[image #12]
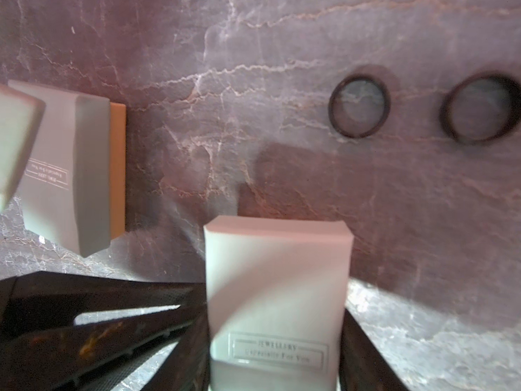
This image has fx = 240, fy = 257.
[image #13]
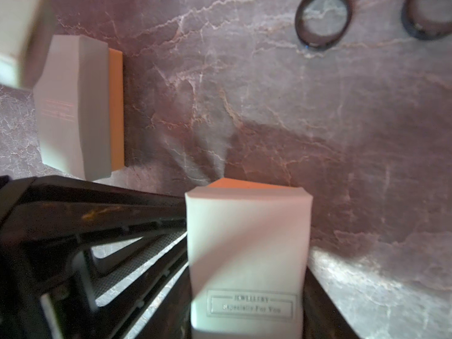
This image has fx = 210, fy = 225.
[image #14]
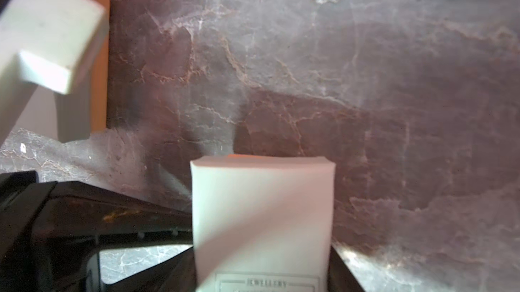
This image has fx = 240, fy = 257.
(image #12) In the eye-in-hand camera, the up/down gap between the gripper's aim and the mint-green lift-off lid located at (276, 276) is 1 inch up.
